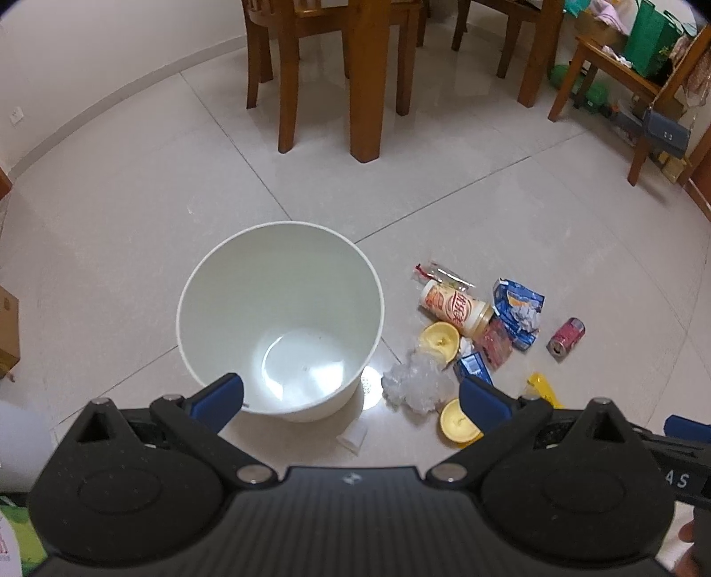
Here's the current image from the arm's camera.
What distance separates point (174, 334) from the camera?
63.0 cm
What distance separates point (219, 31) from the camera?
123.4 cm
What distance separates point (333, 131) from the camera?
93.9 cm
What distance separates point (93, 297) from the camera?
67.7 cm
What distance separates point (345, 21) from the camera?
54.7 cm
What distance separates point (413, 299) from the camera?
67.4 cm
